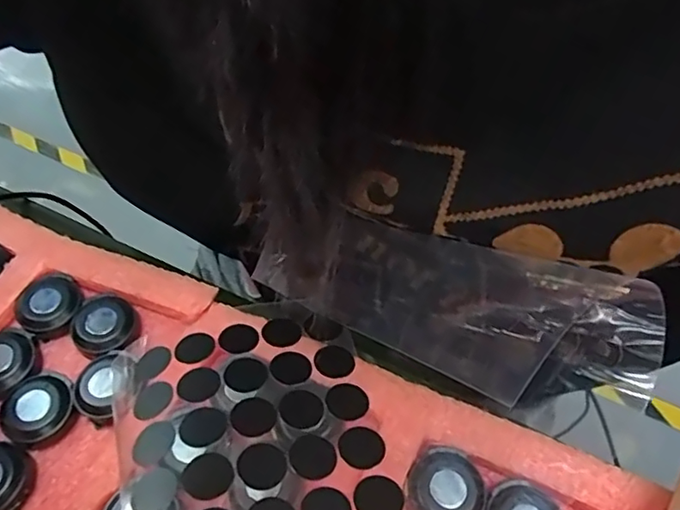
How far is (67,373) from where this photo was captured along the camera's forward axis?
0.833 feet

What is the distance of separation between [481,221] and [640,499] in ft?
0.398

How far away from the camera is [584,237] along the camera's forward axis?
189 millimetres

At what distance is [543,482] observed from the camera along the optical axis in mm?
216

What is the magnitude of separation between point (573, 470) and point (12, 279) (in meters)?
0.261

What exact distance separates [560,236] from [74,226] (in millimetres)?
251

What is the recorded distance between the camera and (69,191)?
135.8cm

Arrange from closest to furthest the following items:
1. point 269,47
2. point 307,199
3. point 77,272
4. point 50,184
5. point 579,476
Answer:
point 269,47, point 307,199, point 579,476, point 77,272, point 50,184

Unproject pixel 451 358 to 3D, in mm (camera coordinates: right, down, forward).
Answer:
(63, 59, 320)

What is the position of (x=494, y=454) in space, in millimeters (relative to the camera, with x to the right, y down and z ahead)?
(60, 78, 221)

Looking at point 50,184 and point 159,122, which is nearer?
point 159,122

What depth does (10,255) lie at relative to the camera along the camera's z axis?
278mm

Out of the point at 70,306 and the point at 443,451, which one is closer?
the point at 443,451

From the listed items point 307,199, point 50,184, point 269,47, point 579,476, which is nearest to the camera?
point 269,47

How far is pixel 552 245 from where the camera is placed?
195 mm

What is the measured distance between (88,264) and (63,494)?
105 millimetres

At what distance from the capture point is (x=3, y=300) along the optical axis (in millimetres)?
262

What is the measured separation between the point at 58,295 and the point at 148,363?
3.96 inches

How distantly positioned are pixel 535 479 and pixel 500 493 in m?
0.015

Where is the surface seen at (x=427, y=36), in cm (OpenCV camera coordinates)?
(2.4, -5.9, 15.4)

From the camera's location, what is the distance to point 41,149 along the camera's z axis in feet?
4.668

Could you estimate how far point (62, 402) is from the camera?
0.232 metres

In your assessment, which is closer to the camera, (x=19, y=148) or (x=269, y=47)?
(x=269, y=47)
